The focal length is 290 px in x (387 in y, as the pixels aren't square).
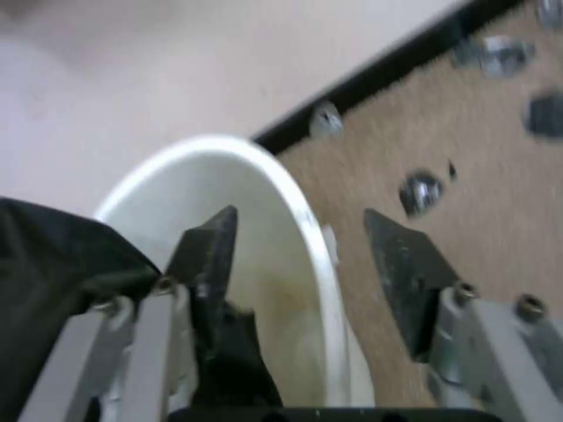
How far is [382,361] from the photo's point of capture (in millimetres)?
375

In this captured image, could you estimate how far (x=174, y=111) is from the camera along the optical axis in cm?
45.3

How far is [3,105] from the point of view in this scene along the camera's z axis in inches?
15.01

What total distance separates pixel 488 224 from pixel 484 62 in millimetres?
208

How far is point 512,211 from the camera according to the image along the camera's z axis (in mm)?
366

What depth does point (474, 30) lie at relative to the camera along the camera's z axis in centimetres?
46.3

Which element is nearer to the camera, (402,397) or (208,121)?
(402,397)

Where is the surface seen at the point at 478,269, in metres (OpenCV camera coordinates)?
(0.253, 0.056, 0.362)

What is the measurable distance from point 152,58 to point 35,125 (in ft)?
0.638

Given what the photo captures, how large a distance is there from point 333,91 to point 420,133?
152 millimetres

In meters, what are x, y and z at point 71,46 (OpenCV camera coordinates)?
(-0.267, -0.156, 0.354)

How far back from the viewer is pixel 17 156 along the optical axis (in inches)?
17.18

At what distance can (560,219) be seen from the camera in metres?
0.342

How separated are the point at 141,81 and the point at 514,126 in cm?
53.6

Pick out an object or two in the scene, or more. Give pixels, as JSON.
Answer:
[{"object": "bin", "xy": [281, 193]}]

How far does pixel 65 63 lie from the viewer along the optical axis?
365 mm
